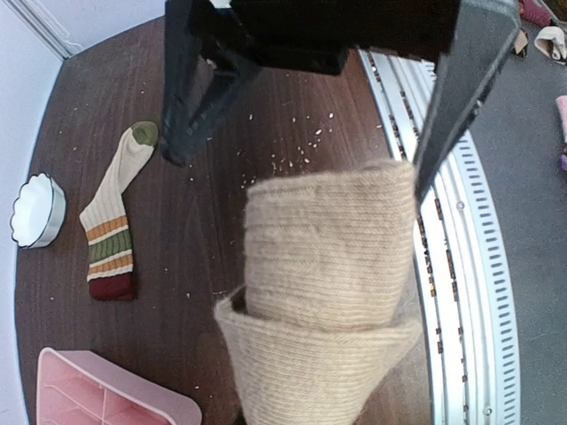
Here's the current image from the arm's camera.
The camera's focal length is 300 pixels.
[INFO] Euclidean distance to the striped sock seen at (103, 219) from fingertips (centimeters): 42.1
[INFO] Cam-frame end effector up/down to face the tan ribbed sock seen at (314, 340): up
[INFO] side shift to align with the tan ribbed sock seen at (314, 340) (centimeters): 0.3 to the right
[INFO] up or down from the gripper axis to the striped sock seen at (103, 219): down
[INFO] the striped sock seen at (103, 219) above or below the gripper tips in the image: above
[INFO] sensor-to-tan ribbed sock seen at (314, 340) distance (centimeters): 4.9
